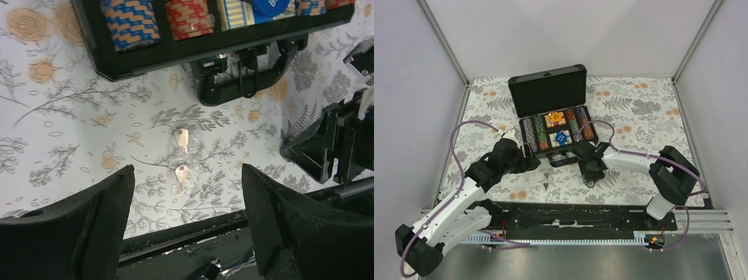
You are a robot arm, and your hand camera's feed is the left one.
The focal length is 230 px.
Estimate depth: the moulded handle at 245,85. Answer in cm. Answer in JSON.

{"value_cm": 27.9}

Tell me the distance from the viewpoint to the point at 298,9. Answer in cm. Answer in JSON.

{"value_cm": 25.3}

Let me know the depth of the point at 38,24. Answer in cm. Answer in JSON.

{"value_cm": 20.0}

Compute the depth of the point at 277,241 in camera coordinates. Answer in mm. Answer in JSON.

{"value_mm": 88}

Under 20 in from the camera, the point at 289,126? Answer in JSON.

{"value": true}

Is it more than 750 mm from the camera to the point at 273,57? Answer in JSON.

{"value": false}

